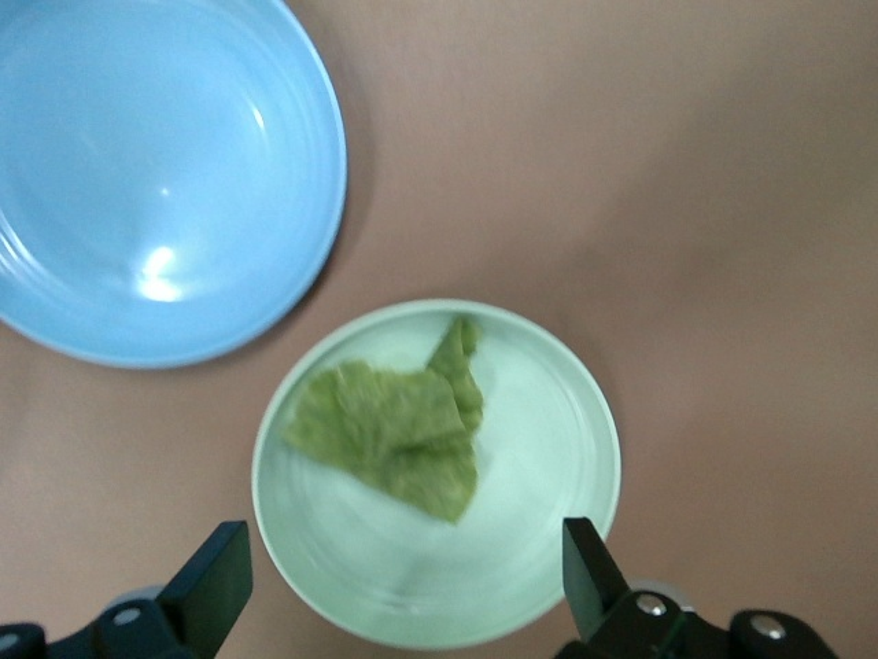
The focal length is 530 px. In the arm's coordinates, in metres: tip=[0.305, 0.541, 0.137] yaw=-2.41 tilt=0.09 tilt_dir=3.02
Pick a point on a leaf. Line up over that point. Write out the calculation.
Leaf: pixel (397, 441)
Going straight down, the gripper lands at: (405, 403)
Gap right in the picture ~ -0.005 m
Gap up in the picture ~ -0.019 m
Picture right, in the arm's axes = (cos(yaw), sin(yaw)) = (cos(-2.41), sin(-2.41)) = (-0.744, -0.668)
Picture up, in the arm's axes = (-sin(yaw), cos(yaw)) = (0.668, -0.744)
Move = gap right * picture right + gap up * picture up = -0.005 * (-0.744, -0.668) + (-0.019) * (0.668, -0.744) = (-0.009, 0.017) m
Goal = tip + move = (0.305, 0.541) + (-0.009, 0.017) = (0.296, 0.558) m
Distance to move = sqrt((-0.009)**2 + 0.017**2) = 0.019 m
Lined up to begin with (within 0.02 m)? 0.019 < 0.02, so yes
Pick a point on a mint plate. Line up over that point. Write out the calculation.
Mint plate: pixel (557, 460)
Going straight down, the gripper lands at: (405, 403)
Gap right in the picture ~ 0.086 m
Gap up in the picture ~ -0.041 m
Picture right, in the arm's axes = (cos(yaw), sin(yaw)) = (cos(-2.41), sin(-2.41)) = (-0.744, -0.668)
Picture up, in the arm's axes = (-sin(yaw), cos(yaw)) = (0.668, -0.744)
Move = gap right * picture right + gap up * picture up = 0.086 * (-0.744, -0.668) + (-0.041) * (0.668, -0.744) = (-0.091, -0.027) m
Goal = tip + move = (0.305, 0.541) + (-0.091, -0.027) = (0.214, 0.514) m
Distance to move = sqrt((-0.091)**2 + (-0.027)**2) = 0.095 m
Lined up to begin with (within 0.02 m)? 0.095 >= 0.02, so no
